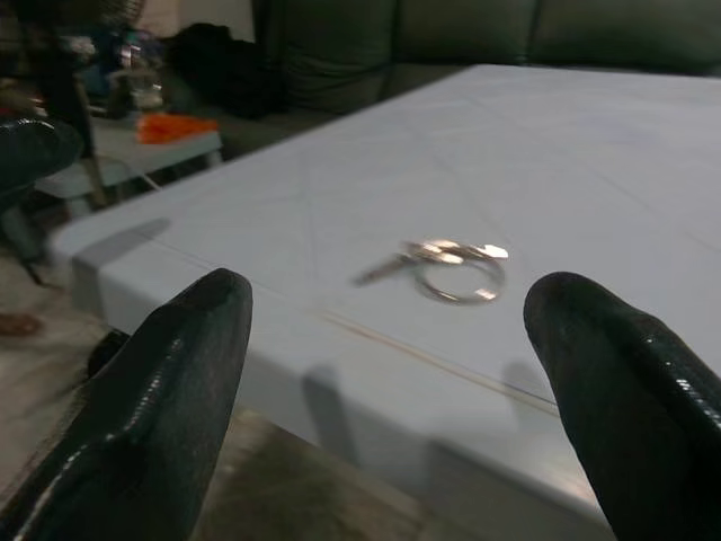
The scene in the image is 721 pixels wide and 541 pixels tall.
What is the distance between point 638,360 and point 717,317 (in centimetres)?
16.6

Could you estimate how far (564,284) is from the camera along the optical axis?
3.63 inches

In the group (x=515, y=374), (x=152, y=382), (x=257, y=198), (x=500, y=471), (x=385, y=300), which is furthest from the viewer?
(x=257, y=198)

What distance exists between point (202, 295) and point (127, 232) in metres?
0.22

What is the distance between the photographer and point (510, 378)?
0.17 m

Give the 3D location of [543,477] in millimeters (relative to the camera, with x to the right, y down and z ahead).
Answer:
(52, 60, 129)

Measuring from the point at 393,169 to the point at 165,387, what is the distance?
31.7 centimetres

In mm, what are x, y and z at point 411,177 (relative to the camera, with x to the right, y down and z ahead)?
(38, -67, 344)

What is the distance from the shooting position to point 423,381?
16.5 cm

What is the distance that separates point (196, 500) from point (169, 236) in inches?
8.63

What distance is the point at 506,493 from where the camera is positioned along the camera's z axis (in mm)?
131

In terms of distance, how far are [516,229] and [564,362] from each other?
7.47 inches

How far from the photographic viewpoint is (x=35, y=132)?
16.0cm

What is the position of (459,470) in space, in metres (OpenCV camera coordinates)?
(0.030, 0.062, 0.138)

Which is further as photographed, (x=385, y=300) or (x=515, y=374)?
(x=385, y=300)

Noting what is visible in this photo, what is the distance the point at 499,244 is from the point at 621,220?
87mm

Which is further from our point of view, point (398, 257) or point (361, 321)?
point (398, 257)

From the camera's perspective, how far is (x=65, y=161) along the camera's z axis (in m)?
0.17

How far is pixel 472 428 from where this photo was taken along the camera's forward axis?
0.477 ft

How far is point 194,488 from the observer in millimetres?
71

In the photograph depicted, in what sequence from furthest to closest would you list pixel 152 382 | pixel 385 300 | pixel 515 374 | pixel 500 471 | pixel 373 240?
pixel 373 240
pixel 385 300
pixel 515 374
pixel 500 471
pixel 152 382

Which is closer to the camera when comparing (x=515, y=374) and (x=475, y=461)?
(x=475, y=461)

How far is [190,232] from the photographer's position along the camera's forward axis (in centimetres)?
27.0
